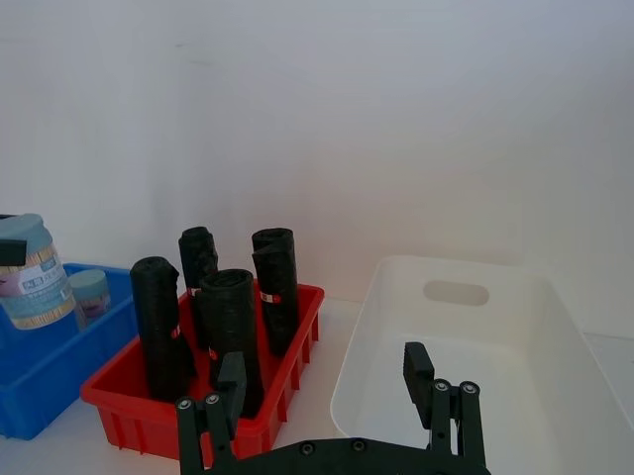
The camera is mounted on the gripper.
Q: Tell me how far into the scene the surface at 322,218 sits, measured from the camera. Report lengths in centimetres.
A: 58.4
Q: Quick sanity check: the surface at 143,77 more than 28 cm out from the camera? Answer yes or no.
A: yes
Q: How far off is the surface at 267,253 from whoever took this picture (centimetres)?
A: 42.6
Q: I need to know: is the surface at 103,441 nearer the camera than the surface at 297,145 is? Answer yes or no.
A: yes
Q: From where this photo was taken, how far away is the surface at 376,171 (centimetres)?
A: 53.5
Q: What distance separates the surface at 609,258 from the camera (centimetres)?
A: 48.8
